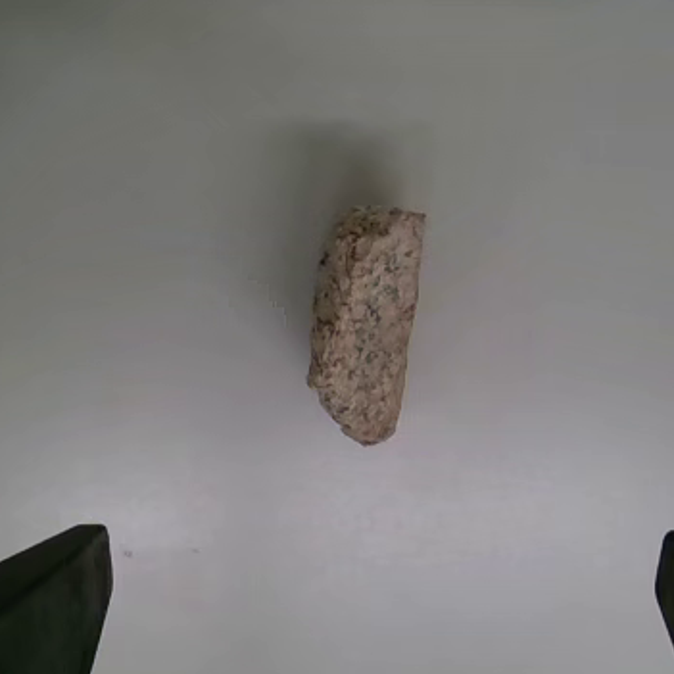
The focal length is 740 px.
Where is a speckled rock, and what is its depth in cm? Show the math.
Location: (371, 265)
Opposite edges: (346, 434), (380, 208)
Size in the image = √((380 - 346)² + (434 - 208)²) = 229 px
Real size ≈ 5.9 cm
Depth = focal length × real size / size in the image = 740 × 5.9 / 229 = 19.1 cm
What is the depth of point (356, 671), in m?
0.261
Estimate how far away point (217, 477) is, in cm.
23.0
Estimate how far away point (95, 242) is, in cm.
20.2
